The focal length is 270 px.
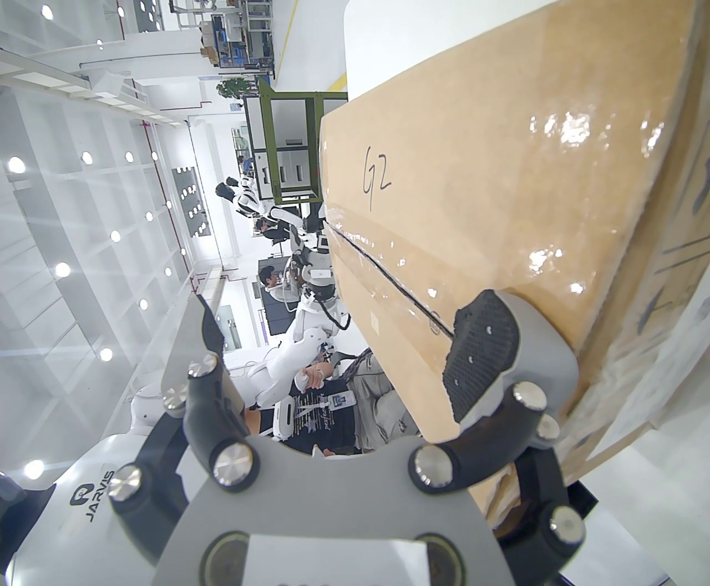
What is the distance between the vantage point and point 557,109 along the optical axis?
0.208 ft

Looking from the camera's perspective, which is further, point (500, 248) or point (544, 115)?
point (500, 248)

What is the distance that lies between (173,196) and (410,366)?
7.753 m

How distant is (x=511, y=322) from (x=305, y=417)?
112.0 cm

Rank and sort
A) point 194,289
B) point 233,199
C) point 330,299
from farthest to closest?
point 194,289, point 233,199, point 330,299

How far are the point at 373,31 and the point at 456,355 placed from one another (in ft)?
2.042

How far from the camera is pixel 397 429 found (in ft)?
3.206

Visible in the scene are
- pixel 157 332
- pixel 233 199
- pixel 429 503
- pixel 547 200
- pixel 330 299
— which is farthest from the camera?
pixel 157 332

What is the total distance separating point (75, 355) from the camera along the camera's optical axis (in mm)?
3798

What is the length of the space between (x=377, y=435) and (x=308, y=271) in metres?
0.813

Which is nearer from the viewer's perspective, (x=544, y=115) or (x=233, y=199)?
(x=544, y=115)

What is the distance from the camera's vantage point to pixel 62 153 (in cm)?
384.6

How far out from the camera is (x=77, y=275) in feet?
13.096

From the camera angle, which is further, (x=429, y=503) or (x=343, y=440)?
(x=343, y=440)

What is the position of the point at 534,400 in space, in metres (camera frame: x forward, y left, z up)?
(0.066, -0.049, -0.031)

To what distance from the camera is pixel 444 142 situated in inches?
4.25

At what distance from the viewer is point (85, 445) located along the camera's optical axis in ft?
11.629

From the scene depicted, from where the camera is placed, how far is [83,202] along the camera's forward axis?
13.818 feet

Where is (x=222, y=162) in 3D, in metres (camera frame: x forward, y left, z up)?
(6.144, 2.946, 2.832)

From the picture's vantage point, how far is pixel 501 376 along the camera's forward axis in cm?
7.0

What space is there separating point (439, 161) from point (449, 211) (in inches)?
0.88

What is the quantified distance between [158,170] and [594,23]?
8.089 metres

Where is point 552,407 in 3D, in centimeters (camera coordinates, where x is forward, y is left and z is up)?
(7.2, -5.9, -3.6)
